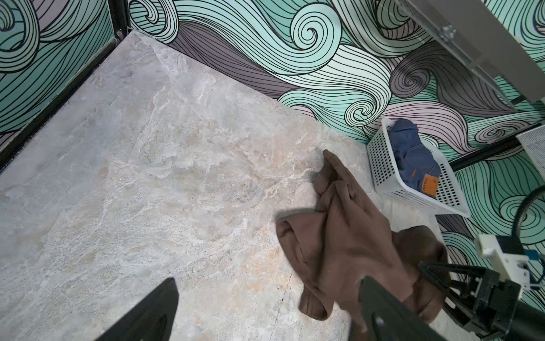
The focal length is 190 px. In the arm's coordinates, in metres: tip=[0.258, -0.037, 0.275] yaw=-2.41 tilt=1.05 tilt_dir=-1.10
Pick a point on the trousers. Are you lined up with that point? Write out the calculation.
Trousers: at (348, 236)
Spot straight below the gripper: (195, 292)
Gap right in the picture: about 0.266 m
Gap up in the picture: about 0.089 m
Picture right, in the arm's axes = (cos(yaw), sin(yaw)) = (cos(-2.41), sin(-2.41)) = (-0.744, -0.668)
Picture up, in the arm's axes = (-sin(yaw), cos(yaw)) = (0.668, -0.744)
Move = gap right * picture right + gap up * picture up = 0.266 * (-0.744, -0.668) + 0.089 * (0.668, -0.744) = (-0.138, -0.244) m
Target = tip + move = (0.258, -0.037) + (-0.138, -0.244) = (0.120, -0.281) m
Distance to move = sqrt((-0.138)^2 + (-0.244)^2) = 0.280 m
Lined up (within 0.02 m)? 0.280 >= 0.02, so no
